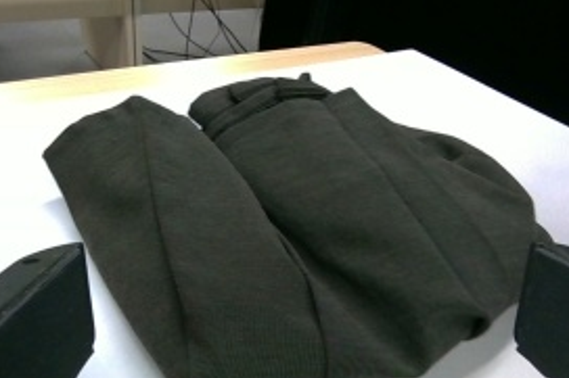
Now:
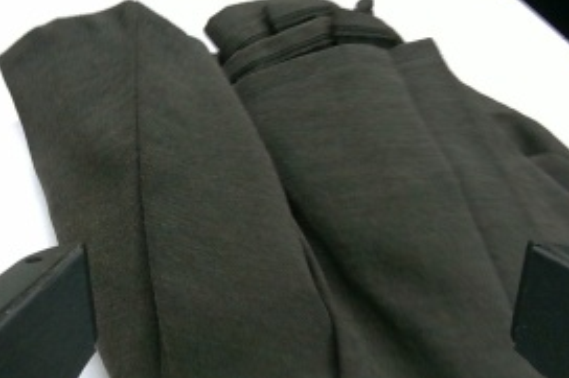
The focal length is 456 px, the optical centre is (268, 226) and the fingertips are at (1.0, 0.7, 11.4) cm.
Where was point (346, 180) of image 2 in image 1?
[302, 187]
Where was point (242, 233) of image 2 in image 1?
[231, 230]
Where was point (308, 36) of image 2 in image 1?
[261, 100]
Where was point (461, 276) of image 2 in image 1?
[397, 235]
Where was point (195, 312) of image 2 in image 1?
[205, 284]
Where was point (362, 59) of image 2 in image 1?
[301, 108]
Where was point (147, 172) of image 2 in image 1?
[159, 199]
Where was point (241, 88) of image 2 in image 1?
[219, 143]
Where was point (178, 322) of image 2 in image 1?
[194, 292]
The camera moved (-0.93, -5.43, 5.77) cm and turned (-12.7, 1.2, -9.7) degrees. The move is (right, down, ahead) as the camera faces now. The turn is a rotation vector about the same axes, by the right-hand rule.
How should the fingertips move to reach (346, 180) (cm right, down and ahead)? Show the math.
Match in image 1: (302, 187)
Lens distortion: small
Without the rotation = (302, 187) rotated by (12.7, -1.2, 9.7) degrees = (309, 88)
Parallax in y = 88 - 180 = -92 px
Pixels from centre = 88 - 226 = -138 px
Depth = (focal length × move down - pixels from centre × move ahead) / parallax = (456 × (-5.43) - (-138) × 5.77) / (-92) = (-2476.08 - (-796.26)) / (-92) = -1679.82 / (-92) = 18.3 cm
Right of the camera = (x - centre x) × depth / focal length = (346 - 268) × 18.3 / 456 = 3.1 cm
Down from the camera = (y - centre y) × depth / focal length = (180 - 226) × 18.3 / 456 = -1.8 cm
From the fingertips = (right, down, depth) - fingertips = (3.1, -1.8, 18.3) - (1.0, 0.7, 11.4) = (2.1, -2.5, 6.9) cm
Between the fingers? no
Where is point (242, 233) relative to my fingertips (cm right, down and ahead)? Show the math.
Match in image 1: (231, 230)
Lens distortion: small
Without the rotation = (231, 230) rotated by (12.7, -1.2, 9.7) degrees = (229, 120)
Parallax in y = 120 - 233 = -113 px
Pixels from centre = 120 - 226 = -106 px
Depth = (focal length × move down - pixels from centre × move ahead) / parallax = (456 × (-5.43) - (-106) × 5.77) / (-113) = (-2476.08 - (-611.62)) / (-113) = -1864.46 / (-113) = 16.5 cm
Right of the camera = (x - centre x) × depth / focal length = (242 - 268) × 16.5 / 456 = -0.9 cm
Down from the camera = (y - centre y) × depth / focal length = (233 - 226) × 16.5 / 456 = 0.3 cm
From the fingertips = (right, down, depth) - fingertips = (-0.9, 0.3, 16.5) - (1.0, 0.7, 11.4) = (-1.9, -0.4, 5.1) cm
Between the fingers? no
